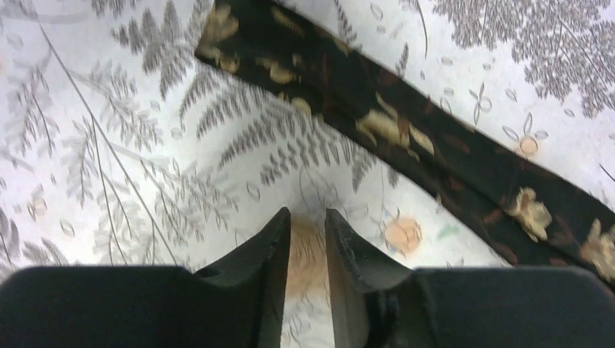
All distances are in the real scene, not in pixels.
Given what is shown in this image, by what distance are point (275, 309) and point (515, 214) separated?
0.398ft

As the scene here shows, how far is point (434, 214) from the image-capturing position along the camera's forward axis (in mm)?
158

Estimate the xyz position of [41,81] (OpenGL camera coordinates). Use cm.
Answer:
(-12.8, 4.6, -14.8)

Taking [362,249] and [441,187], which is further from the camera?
[441,187]

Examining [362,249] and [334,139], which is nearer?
[362,249]

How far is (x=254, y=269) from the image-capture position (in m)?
0.077

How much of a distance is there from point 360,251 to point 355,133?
0.074 meters

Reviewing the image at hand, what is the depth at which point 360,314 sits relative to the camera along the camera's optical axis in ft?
0.199

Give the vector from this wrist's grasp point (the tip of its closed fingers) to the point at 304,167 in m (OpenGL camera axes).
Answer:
(-0.002, 0.023, -0.005)

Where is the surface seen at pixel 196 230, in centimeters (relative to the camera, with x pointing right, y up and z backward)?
(-5.5, -2.5, -15.1)

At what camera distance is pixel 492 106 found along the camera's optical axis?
0.524ft

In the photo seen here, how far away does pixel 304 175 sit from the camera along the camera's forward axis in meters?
0.154

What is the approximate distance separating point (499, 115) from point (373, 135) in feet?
0.226

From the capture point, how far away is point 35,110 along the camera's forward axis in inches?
5.80

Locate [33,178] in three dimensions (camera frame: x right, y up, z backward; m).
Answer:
(-0.131, 0.000, -0.147)

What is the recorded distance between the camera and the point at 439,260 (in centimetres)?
15.7

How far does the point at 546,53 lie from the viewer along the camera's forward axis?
0.162 meters

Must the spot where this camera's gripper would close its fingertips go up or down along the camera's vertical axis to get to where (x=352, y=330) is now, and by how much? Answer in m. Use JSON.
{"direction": "down", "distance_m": 0.018}

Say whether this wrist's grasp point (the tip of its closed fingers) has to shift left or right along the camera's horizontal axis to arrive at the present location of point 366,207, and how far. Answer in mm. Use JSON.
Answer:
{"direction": "right", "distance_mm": 29}

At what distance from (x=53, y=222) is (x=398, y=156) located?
16.8cm

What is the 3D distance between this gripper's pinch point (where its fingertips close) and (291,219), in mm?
10

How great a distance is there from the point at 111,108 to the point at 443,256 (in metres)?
0.179

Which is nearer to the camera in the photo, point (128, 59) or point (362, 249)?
point (362, 249)

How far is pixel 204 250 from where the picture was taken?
15.1 centimetres

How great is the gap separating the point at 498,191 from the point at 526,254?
0.036 meters
